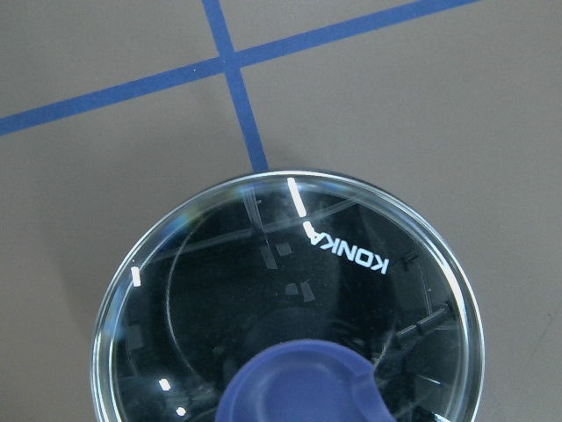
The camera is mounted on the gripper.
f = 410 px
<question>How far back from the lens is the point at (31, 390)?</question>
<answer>26.5cm</answer>
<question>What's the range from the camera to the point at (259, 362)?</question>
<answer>13.4cm</answer>
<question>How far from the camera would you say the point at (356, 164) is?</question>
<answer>26.5cm</answer>
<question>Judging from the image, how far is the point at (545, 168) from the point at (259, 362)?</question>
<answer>24.5cm</answer>
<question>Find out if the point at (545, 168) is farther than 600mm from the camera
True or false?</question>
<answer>false</answer>
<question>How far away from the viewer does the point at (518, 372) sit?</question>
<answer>28.5cm</answer>
